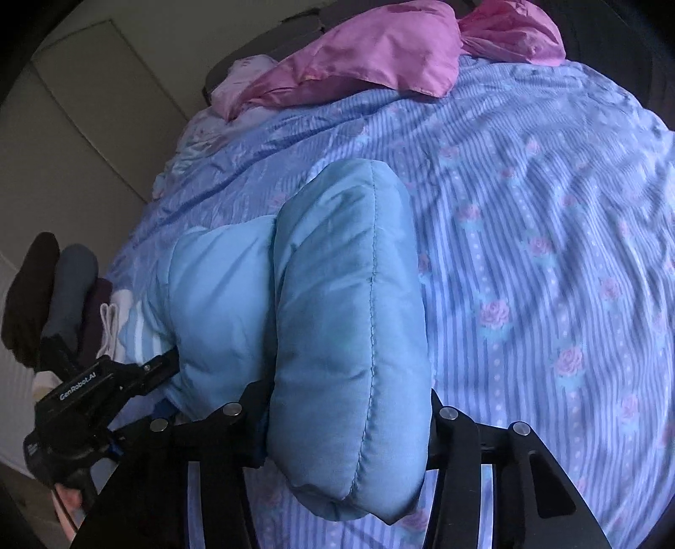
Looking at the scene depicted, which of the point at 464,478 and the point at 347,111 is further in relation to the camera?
the point at 347,111

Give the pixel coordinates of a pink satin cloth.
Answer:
(380, 51)

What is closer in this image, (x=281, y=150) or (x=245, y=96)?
(x=281, y=150)

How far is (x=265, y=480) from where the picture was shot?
0.148 meters

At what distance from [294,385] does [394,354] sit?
0.035m

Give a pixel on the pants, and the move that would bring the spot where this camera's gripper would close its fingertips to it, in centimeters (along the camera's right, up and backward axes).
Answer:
(346, 304), offset (0.1, 3.2, 4.7)

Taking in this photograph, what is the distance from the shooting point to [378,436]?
0.065m

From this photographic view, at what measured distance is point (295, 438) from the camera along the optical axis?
7.1 cm

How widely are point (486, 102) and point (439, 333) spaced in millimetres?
331

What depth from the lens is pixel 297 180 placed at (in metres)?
0.289

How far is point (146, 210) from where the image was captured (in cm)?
78.2

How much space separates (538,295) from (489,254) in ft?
0.154

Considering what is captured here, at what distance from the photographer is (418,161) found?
0.768 ft

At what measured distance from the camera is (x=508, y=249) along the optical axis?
0.520ft

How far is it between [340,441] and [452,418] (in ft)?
0.129

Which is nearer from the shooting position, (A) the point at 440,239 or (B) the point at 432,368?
(B) the point at 432,368

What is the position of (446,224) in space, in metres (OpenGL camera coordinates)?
(0.083, 0.052, -0.188)

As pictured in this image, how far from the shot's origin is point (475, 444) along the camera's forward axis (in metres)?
0.061

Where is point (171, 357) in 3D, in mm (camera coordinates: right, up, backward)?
(-120, -46, -150)
